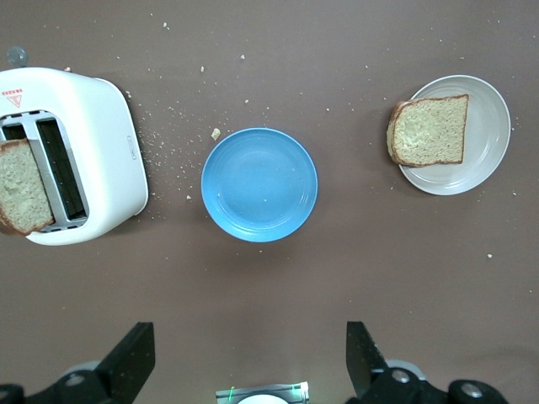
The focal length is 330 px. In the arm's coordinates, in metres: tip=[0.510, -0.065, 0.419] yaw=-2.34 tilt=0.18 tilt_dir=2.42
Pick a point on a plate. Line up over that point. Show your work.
Plate: at (258, 172)
Spot straight below the gripper: (263, 176)
Error right in the image ≈ -0.008 m
Error up in the image ≈ 0.006 m
Image right, in the arm's axes = (cos(yaw), sin(yaw)) = (cos(-2.34), sin(-2.34)) = (-0.696, -0.718)
Image up, in the arm's axes = (-sin(yaw), cos(yaw)) = (0.718, -0.696)
Move = error right * image right + error up * image up = -0.008 * (-0.696, -0.718) + 0.006 * (0.718, -0.696) = (0.010, 0.002) m
New position = tip + move = (0.510, -0.065) + (0.010, 0.002) = (0.520, -0.063) m
Length of the move = sqrt(0.010^2 + 0.002^2) = 0.010 m
Lined up to begin with (within 0.02 m)? 0.010 < 0.02, so yes
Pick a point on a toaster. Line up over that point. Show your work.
Toaster: at (73, 119)
Spot straight below the gripper: (263, 176)
Error right in the image ≈ -0.225 m
Error up in the image ≈ 0.104 m
Image right, in the arm's axes = (cos(yaw), sin(yaw)) = (cos(-2.34), sin(-2.34)) = (-0.696, -0.718)
Image up, in the arm's axes = (-sin(yaw), cos(yaw)) = (0.718, -0.696)
Move = error right * image right + error up * image up = -0.225 * (-0.696, -0.718) + 0.104 * (0.718, -0.696) = (0.231, 0.089) m
New position = tip + move = (0.510, -0.065) + (0.231, 0.089) = (0.741, 0.024) m
Length of the move = sqrt(0.231^2 + 0.089^2) = 0.248 m
Lined up to begin with (within 0.02 m)? 0.248 >= 0.02, so no
